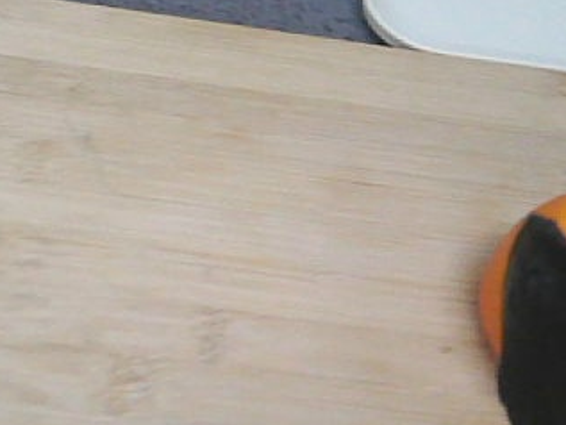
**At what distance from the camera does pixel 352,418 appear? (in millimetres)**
Pixel 352,418 appears at a camera distance of 278 millimetres.

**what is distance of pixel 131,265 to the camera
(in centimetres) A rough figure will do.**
The distance from the camera to pixel 131,265 is 29 centimetres.

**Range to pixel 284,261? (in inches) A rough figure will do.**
The camera sees pixel 284,261 at a depth of 12 inches.

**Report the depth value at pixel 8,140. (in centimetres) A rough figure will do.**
From the lens, pixel 8,140 is about 31 centimetres away.

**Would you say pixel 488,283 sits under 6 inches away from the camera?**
No.

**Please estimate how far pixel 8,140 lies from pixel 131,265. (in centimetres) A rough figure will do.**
Measured in 3D, the distance from pixel 8,140 to pixel 131,265 is 7 centimetres.

